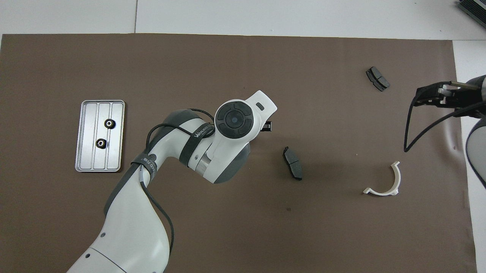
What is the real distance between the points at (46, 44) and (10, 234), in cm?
64.9
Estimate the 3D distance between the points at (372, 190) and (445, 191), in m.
0.249
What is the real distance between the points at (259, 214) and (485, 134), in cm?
63.8
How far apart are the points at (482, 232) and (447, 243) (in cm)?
11.9
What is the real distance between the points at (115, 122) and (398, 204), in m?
0.978
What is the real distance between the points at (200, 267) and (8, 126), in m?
0.803
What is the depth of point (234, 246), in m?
0.828
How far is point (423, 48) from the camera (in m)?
0.927
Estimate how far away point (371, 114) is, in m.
0.894
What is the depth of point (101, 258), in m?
0.346
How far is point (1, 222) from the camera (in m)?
0.823
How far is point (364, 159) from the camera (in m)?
0.873
